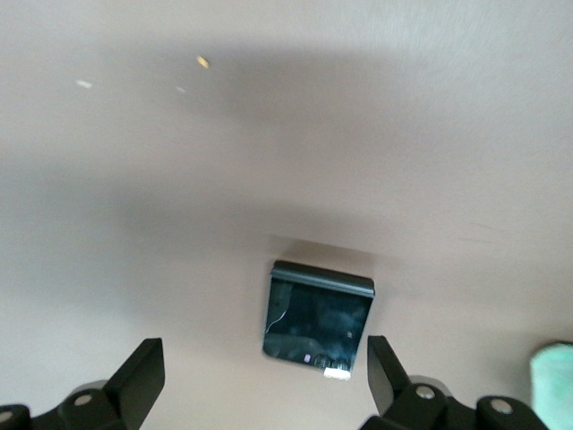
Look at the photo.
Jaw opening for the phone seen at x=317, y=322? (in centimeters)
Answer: 7.0 cm
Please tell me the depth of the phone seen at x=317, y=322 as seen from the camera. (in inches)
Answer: Estimated at 9.9 in.
